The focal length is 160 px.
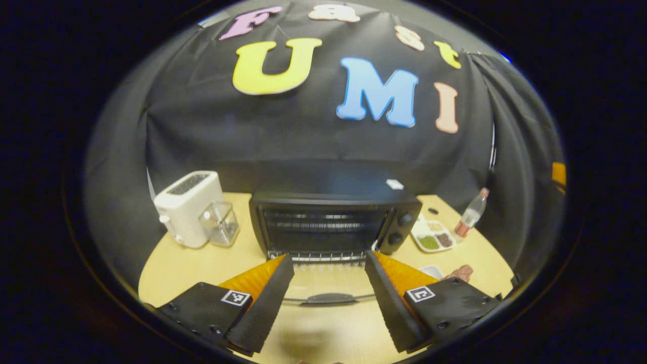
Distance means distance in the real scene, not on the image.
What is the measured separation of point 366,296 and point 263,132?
0.631 meters

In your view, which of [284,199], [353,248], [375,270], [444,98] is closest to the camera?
[375,270]

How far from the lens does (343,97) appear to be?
20.08 inches

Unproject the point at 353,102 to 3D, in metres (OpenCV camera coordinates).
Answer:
(0.110, -0.342, 0.522)

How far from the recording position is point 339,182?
35.7cm

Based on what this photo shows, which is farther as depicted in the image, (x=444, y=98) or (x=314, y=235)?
(x=444, y=98)

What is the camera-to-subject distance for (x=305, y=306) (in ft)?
0.729

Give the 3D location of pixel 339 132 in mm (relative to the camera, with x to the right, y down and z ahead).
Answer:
(58, -213, 566)

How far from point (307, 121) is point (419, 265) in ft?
2.048

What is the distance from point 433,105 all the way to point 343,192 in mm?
674

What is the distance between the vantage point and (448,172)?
68.5 cm

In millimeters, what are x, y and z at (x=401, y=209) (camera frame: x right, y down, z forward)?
(153, 58, 292)

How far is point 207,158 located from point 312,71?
56.5 cm

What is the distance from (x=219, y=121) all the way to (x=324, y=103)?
0.403m

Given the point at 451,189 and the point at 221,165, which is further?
the point at 451,189

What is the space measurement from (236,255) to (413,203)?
0.441 meters

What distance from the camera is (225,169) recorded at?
571mm

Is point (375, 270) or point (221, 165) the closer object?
point (375, 270)

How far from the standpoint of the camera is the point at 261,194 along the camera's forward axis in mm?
280

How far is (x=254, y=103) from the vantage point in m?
0.473

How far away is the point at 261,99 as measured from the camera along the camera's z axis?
47.0 cm

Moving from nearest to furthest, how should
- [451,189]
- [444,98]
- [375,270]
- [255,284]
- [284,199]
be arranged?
[255,284], [375,270], [284,199], [444,98], [451,189]

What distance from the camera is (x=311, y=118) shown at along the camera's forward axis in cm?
53.1
